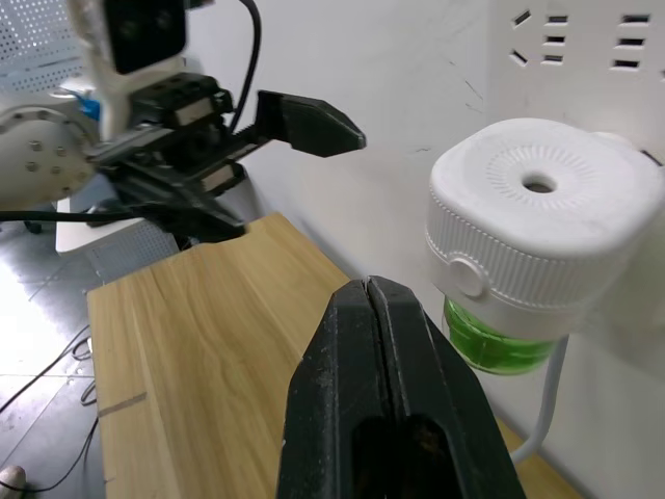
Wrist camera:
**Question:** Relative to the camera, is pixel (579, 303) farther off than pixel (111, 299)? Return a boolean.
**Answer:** False

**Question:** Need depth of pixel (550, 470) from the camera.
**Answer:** Close to 0.285 m.

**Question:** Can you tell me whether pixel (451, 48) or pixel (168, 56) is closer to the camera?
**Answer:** Closer: pixel (168, 56)

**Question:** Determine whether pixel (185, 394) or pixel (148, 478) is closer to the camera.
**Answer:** pixel (148, 478)

